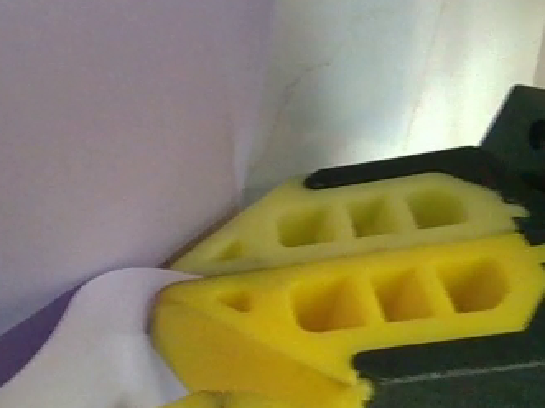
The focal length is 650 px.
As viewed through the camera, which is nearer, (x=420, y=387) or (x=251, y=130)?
(x=420, y=387)

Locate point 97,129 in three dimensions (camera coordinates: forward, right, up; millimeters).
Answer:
(94, -26, 11)

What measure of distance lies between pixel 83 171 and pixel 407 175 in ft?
0.217

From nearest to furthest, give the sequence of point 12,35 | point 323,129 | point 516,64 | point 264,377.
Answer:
point 12,35, point 264,377, point 323,129, point 516,64

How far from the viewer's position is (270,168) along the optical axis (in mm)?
149

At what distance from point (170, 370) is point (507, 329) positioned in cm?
6.1

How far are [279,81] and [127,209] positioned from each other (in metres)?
0.052

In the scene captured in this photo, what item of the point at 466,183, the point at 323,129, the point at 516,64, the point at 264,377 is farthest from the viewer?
the point at 516,64

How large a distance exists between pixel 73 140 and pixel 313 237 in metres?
0.054

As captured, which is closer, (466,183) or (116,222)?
(116,222)

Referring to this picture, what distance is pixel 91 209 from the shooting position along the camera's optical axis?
0.321 ft

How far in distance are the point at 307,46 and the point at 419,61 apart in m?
0.095

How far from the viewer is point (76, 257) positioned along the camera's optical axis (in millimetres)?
97

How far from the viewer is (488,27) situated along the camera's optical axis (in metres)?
0.327

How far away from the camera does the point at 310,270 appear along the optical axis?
111mm

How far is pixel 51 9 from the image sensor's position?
0.081 meters

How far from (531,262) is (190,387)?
0.061 metres

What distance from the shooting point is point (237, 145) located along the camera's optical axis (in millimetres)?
133

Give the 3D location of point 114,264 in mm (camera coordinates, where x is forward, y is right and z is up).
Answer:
(106, -26, -10)

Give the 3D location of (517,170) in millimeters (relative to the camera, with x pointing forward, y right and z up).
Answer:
(147, 53, 7)

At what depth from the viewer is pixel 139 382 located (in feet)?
0.386

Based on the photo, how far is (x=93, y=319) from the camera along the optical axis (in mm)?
102

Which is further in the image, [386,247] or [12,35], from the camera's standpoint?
[386,247]
